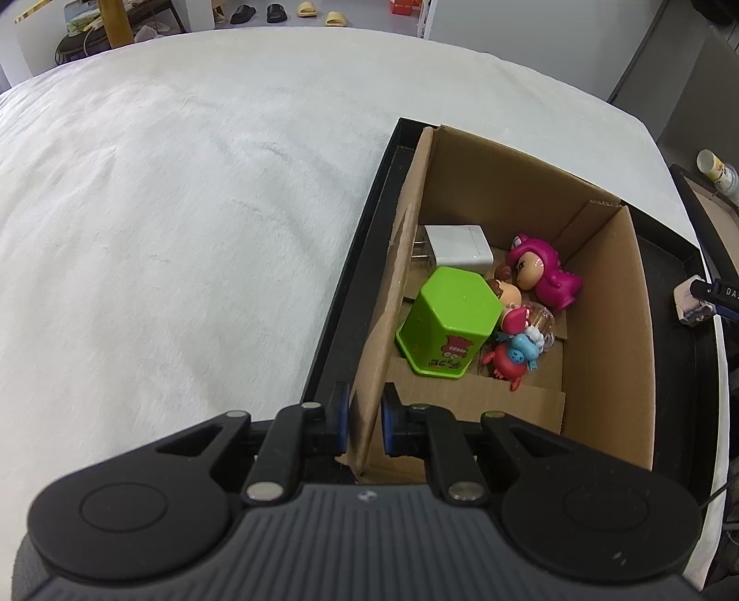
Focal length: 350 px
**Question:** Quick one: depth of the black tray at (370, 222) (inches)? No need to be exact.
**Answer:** It's 10 inches away.

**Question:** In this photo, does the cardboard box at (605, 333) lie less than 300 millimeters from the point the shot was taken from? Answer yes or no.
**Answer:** yes

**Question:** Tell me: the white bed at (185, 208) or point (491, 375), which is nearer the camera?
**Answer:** point (491, 375)

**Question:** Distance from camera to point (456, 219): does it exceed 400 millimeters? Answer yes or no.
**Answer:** no

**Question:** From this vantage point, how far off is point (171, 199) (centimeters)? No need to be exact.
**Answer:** Roughly 27 centimeters from the viewpoint.

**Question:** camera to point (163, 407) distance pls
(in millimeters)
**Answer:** Point (163, 407) sits about 199 millimeters away.

